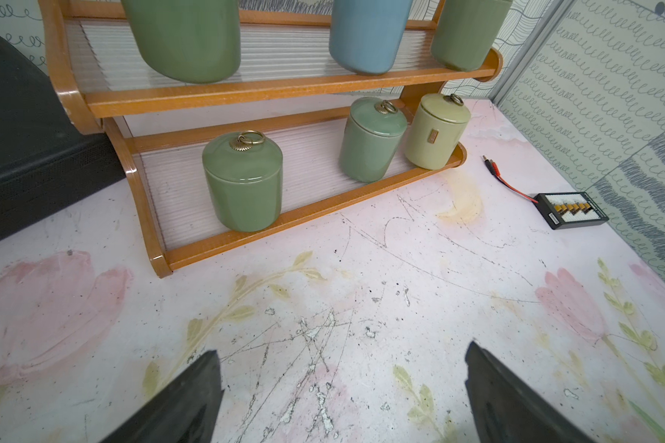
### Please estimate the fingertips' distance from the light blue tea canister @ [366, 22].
roughly 260 mm

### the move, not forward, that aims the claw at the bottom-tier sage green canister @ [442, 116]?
141 mm to the right / 48 mm up

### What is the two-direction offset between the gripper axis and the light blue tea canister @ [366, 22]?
20 mm to the right / 134 mm up

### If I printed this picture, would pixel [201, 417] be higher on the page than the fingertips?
no

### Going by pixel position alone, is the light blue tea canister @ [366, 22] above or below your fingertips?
above

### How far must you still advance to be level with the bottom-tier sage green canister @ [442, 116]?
roughly 331 mm

